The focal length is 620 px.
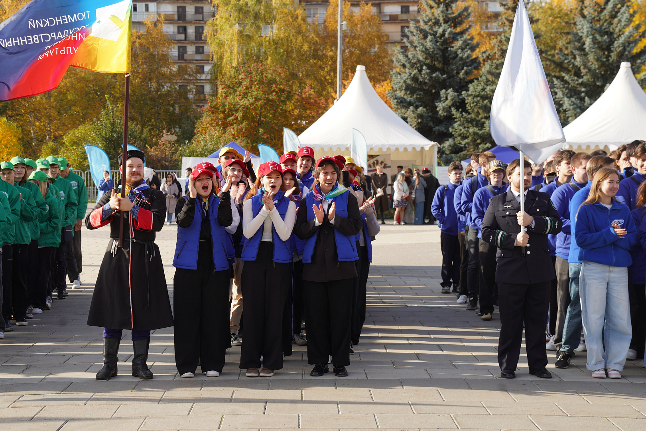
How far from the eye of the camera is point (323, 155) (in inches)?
854

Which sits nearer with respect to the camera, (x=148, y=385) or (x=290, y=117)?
(x=148, y=385)

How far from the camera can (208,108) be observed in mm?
34406

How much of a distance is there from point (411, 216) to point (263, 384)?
18254mm

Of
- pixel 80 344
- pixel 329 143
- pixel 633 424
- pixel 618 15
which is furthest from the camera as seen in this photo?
pixel 618 15

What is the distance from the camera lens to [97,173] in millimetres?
10375

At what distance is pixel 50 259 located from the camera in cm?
845

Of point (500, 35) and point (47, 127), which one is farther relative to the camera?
point (47, 127)

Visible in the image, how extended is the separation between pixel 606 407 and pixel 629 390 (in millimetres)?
598

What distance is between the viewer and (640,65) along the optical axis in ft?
107

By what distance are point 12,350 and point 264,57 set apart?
132ft

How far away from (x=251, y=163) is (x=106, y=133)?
99.9ft

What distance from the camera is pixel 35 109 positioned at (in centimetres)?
4331

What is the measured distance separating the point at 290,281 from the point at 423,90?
29.9 metres

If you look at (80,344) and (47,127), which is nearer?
(80,344)

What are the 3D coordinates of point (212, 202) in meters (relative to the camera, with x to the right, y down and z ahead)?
(-1.00, -0.12, 5.57)

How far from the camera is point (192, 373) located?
548 cm

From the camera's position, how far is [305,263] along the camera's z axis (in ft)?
18.6

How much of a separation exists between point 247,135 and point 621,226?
93.7 feet

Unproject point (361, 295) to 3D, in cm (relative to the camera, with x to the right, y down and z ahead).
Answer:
(44, 93, 714)

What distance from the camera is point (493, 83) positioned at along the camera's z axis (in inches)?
1293

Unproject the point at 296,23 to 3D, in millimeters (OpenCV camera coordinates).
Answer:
(-2000, -14266, 45969)

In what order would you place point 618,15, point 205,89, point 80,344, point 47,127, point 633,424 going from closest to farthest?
point 633,424 < point 80,344 < point 618,15 < point 47,127 < point 205,89
